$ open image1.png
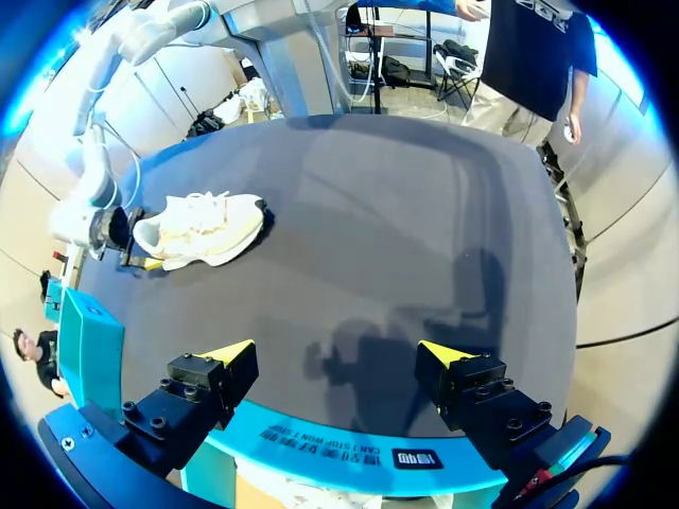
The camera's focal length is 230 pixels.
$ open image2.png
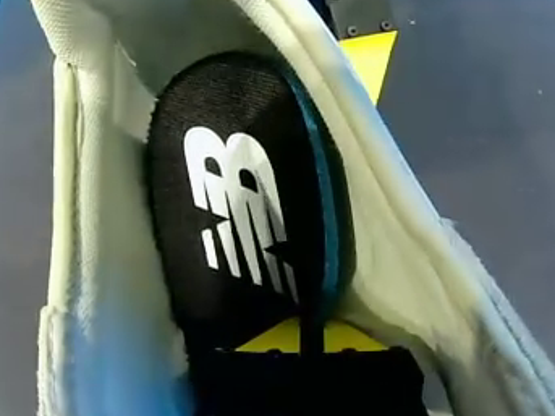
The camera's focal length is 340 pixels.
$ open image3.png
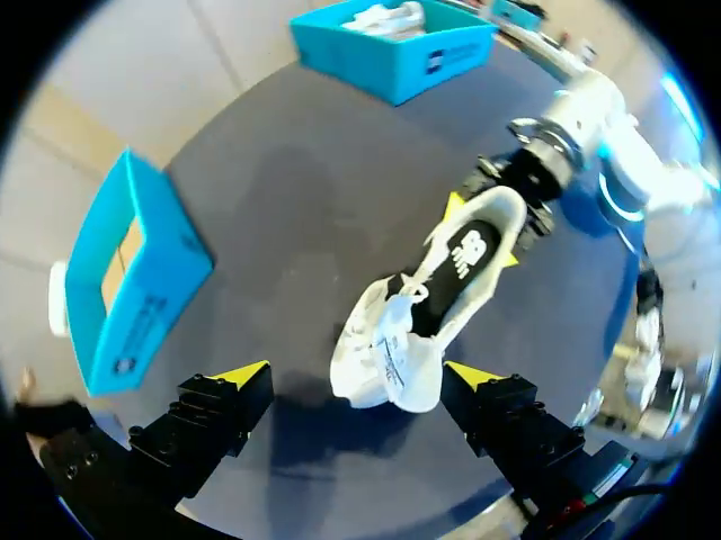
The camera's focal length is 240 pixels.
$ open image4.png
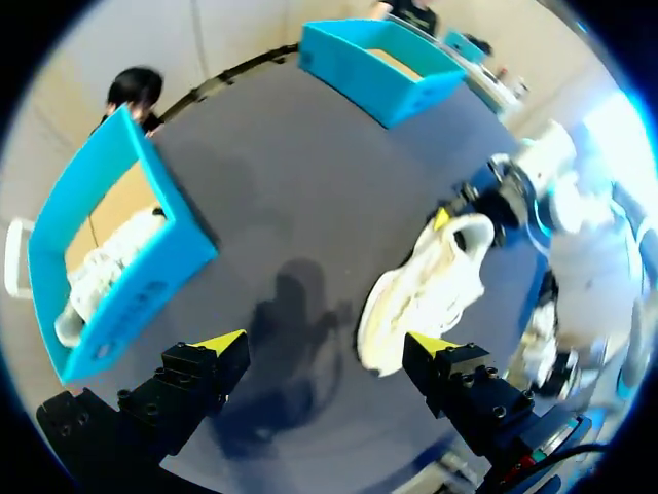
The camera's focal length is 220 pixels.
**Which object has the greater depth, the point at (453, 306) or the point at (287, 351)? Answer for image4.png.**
point at (287, 351)

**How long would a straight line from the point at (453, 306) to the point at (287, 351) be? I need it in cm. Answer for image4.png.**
24.4

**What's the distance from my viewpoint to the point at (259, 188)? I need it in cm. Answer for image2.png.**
10.2

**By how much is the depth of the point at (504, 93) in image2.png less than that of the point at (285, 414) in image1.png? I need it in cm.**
13.6

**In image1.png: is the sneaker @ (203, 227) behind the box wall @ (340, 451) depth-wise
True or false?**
True.

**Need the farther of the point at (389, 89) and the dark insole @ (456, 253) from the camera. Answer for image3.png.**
point at (389, 89)

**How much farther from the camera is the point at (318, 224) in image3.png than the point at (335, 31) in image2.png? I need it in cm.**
22.7

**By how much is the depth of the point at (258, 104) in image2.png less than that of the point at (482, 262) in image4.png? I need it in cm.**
29.1

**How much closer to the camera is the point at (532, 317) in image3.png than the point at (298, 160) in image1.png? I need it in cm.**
15.9

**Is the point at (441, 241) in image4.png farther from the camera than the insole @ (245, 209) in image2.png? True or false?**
True.

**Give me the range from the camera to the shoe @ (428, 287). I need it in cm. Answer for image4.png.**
25.2

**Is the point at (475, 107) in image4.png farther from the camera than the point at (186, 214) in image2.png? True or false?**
True.

